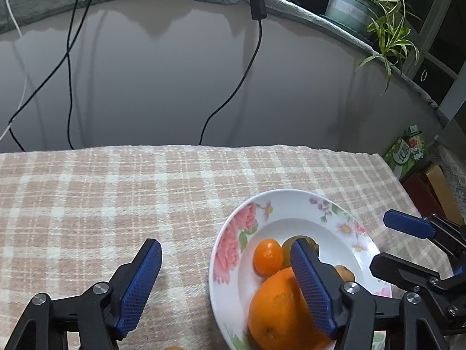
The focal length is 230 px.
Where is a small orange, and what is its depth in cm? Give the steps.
Location: (268, 258)
Edges: (253, 258), (283, 255)
Span in the image = √((283 - 253)² + (258 - 255)²) = 30 px
Actual span ≈ 2.3 cm
Distance = focal length × actual span / span in the image = 230 × 2.3 / 30 = 17.6 cm
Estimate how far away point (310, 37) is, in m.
0.331
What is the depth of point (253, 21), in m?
0.293
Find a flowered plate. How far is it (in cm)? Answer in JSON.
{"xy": [279, 214], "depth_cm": 20.2}
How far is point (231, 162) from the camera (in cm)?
26.5
